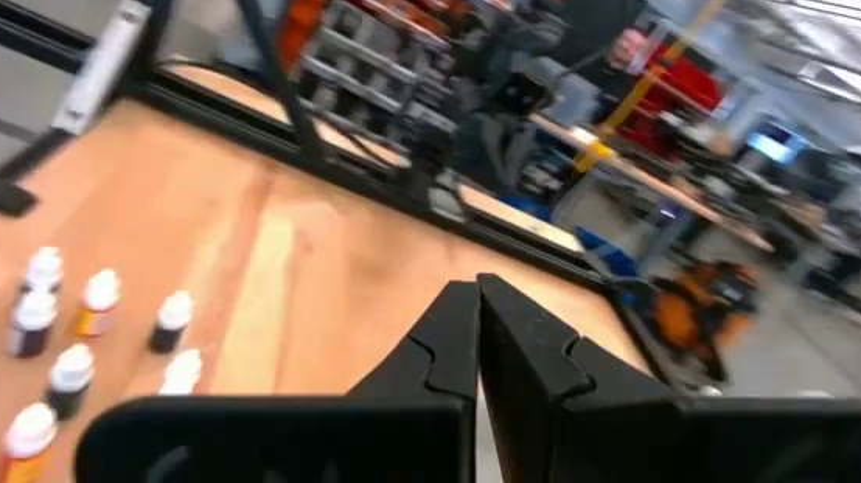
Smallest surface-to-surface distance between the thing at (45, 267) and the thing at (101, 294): 1.5 cm
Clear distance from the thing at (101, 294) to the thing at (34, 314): 1.9 cm
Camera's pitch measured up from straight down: 62 degrees
